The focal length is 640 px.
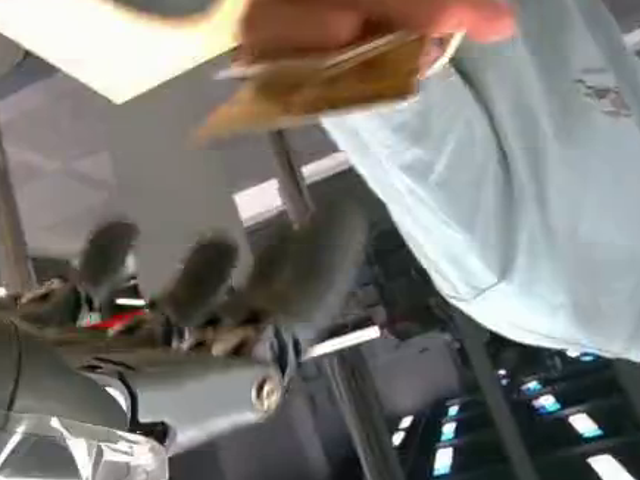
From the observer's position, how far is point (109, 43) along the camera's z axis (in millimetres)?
537

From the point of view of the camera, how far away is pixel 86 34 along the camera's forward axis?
0.51m

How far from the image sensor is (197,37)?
0.58 meters

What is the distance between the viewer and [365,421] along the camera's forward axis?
3307 millimetres

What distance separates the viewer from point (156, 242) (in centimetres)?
109.1

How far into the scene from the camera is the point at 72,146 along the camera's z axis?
2327mm

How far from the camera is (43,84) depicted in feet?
6.15

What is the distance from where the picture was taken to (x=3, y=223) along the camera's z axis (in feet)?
4.50
